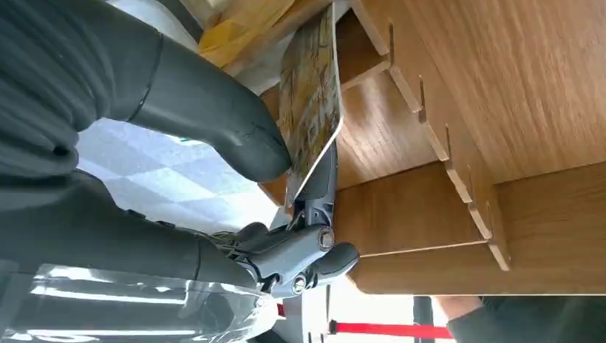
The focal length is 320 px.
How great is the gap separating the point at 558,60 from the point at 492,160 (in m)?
0.064

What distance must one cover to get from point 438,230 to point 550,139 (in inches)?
3.04

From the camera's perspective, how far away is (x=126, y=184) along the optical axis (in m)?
2.502

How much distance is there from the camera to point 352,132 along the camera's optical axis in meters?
0.202

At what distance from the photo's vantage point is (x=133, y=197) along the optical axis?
2.720m

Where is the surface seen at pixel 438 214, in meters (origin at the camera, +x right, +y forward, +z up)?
(0.080, 0.188, -0.025)

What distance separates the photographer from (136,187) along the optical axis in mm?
2544

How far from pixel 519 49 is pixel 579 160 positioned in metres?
0.082

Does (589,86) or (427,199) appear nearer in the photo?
(589,86)

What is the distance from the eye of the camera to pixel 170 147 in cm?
196.0

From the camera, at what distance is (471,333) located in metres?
0.729

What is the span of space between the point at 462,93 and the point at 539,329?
0.775 metres

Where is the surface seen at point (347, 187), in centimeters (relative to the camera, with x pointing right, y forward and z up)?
(3.3, 23.8, -1.2)

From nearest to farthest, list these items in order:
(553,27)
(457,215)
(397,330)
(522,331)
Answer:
(553,27), (457,215), (522,331), (397,330)

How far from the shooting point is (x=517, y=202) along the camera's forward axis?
195 mm

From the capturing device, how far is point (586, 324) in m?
0.650

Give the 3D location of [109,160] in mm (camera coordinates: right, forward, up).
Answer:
(-1329, 2176, 74)

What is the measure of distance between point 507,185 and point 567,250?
0.155 ft

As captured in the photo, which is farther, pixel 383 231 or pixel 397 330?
pixel 397 330

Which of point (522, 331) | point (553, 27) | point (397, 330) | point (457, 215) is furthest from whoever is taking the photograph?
point (397, 330)

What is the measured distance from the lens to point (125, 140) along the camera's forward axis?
193.2 centimetres

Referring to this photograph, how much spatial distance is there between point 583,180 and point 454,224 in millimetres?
78
